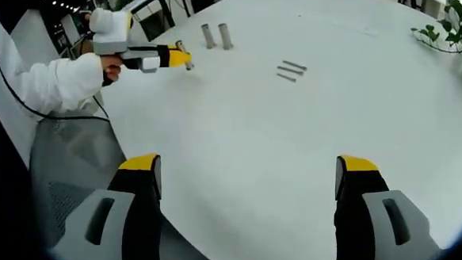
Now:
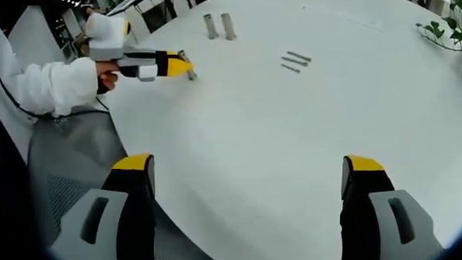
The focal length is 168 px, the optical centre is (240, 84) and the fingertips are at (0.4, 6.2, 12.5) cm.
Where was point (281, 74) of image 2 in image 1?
[277, 83]
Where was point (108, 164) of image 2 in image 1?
[108, 170]
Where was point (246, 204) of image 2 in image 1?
[244, 207]
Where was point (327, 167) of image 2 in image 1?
[322, 173]
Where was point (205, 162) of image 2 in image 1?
[204, 168]
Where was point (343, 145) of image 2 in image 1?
[338, 149]
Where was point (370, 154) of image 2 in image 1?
[364, 155]
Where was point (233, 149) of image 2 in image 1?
[230, 155]
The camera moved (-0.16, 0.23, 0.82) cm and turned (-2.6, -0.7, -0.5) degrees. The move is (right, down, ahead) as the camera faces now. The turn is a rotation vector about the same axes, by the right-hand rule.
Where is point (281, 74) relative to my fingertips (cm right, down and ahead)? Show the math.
Same point in image 1: (277, 83)
Lens distortion: small
Without the rotation = (277, 83) rotated by (2.6, 0.7, 0.5) degrees = (279, 76)
Disparity in x = 279 - 281 = -2 px, too small to triangulate
Depth by eye: about 27.9 cm
Right of the camera = (x - centre x) * depth / focal length = (281 - 240) * 27.9 / 168 = 6.8 cm
Down from the camera = (y - centre y) * depth / focal length = (74 - 84) * 27.9 / 168 = -1.7 cm
Offset = (right, down, depth) - fingertips = (6.8, -1.7, 27.9) - (0.4, 6.2, 12.5) = (6.4, -7.9, 15.4) cm
Is that point where the fingertips would close? no
